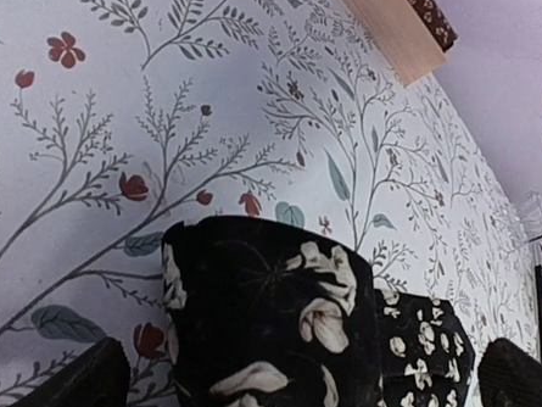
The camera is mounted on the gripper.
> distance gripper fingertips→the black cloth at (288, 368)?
0.3 inches.
